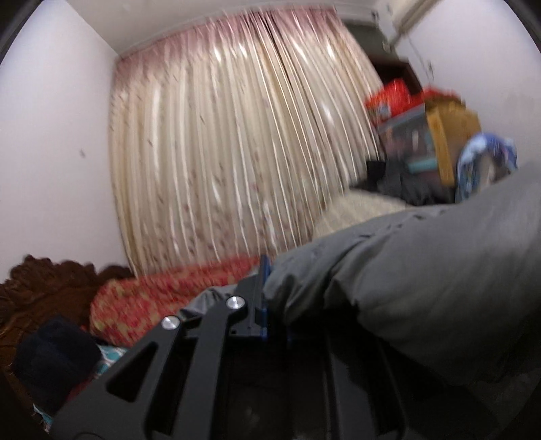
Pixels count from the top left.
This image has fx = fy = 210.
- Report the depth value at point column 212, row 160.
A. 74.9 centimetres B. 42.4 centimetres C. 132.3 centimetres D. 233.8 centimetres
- C. 132.3 centimetres
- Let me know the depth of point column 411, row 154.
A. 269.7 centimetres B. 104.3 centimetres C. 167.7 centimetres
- B. 104.3 centimetres
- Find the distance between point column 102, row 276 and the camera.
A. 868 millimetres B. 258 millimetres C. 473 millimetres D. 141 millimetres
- A. 868 millimetres
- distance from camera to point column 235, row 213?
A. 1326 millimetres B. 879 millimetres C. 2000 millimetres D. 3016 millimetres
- A. 1326 millimetres
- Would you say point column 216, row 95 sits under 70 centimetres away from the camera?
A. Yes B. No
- B. No
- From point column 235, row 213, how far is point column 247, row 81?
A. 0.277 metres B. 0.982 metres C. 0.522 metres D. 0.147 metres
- B. 0.982 metres
